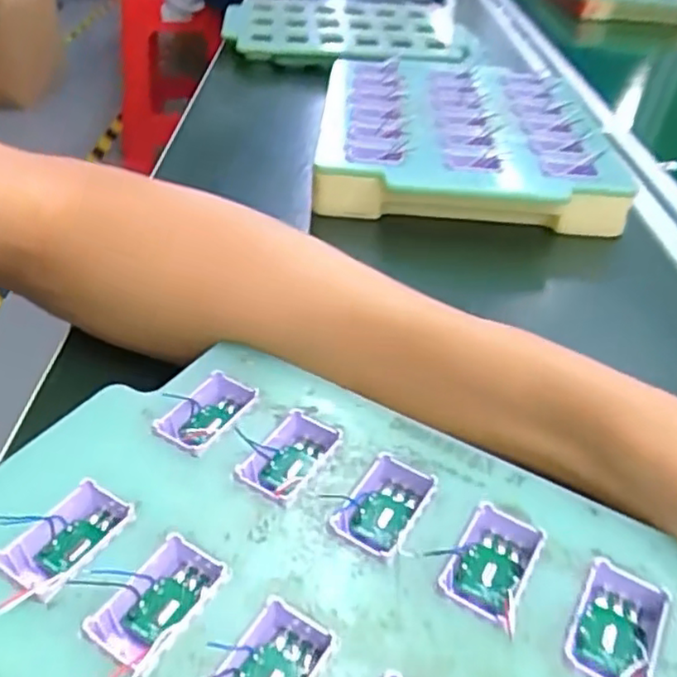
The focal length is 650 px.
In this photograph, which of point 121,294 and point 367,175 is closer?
point 121,294

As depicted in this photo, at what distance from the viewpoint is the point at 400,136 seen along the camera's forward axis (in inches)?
15.17

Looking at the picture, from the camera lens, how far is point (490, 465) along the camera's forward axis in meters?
0.194

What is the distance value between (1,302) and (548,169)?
1.450 meters

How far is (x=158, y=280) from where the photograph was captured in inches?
9.87

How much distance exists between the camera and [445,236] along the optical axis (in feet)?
1.263

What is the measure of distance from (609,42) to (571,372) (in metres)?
0.847

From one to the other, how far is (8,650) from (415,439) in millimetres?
120

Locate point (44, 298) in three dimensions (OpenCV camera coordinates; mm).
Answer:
(-114, -16, 252)

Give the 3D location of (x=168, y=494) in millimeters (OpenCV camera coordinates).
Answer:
(-48, 44, 182)

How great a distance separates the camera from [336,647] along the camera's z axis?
0.149 meters

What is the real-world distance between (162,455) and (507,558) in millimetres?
103

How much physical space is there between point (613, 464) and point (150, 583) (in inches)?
5.16

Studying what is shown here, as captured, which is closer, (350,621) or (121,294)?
(350,621)

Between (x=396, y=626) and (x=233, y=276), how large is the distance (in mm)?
139

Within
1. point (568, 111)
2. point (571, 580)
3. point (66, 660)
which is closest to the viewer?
point (66, 660)

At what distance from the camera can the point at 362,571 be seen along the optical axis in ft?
0.543

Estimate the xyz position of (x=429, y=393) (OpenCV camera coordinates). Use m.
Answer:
(0.030, 0.018, 0.215)

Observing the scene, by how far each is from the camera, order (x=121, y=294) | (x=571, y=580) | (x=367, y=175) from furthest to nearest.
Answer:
(x=367, y=175)
(x=121, y=294)
(x=571, y=580)

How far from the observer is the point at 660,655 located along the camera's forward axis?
5.99 inches

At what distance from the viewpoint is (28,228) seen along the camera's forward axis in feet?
0.776

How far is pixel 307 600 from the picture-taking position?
0.159m

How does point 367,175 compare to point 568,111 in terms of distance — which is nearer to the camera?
point 367,175
